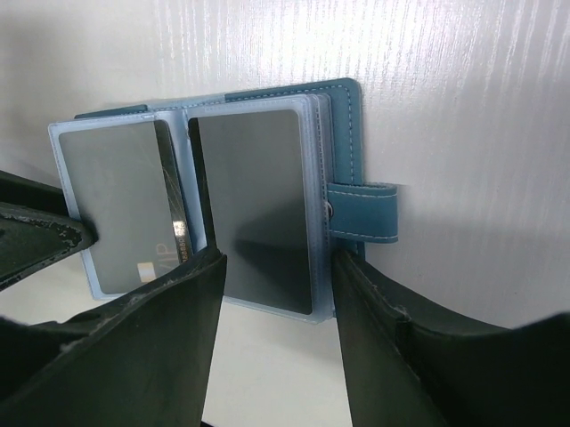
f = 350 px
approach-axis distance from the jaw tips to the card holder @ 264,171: 0.020 meters
